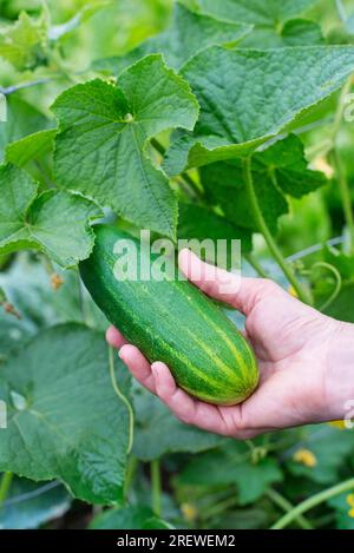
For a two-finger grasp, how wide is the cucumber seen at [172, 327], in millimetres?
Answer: 51
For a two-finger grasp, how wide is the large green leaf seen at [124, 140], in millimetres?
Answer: 90
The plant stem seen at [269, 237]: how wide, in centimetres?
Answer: 0.5
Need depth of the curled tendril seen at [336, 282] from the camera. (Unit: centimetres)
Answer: 84.1
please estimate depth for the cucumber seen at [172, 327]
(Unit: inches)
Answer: 27.5
